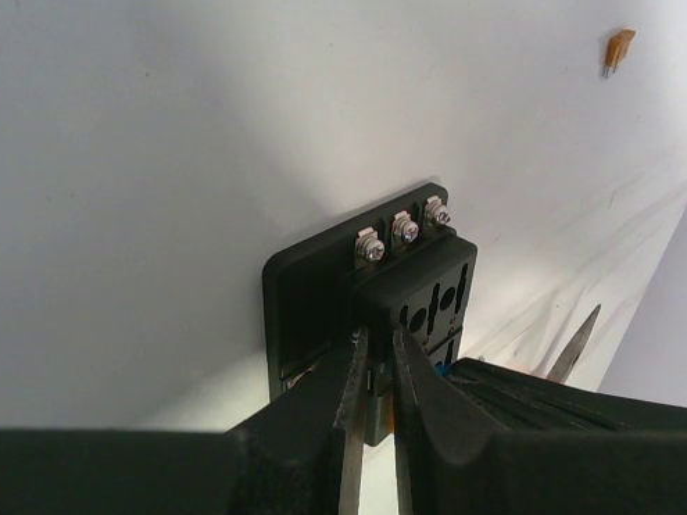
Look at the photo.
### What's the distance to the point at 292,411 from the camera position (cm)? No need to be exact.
Maybe 9 cm.

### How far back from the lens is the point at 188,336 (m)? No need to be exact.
About 0.12 m from the camera.

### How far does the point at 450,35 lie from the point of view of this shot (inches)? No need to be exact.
The point at 450,35 sits about 6 in away.

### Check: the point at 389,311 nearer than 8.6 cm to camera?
no

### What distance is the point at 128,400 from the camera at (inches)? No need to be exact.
Its depth is about 4 in.

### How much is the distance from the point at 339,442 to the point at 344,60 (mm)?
Approximately 80 mm.

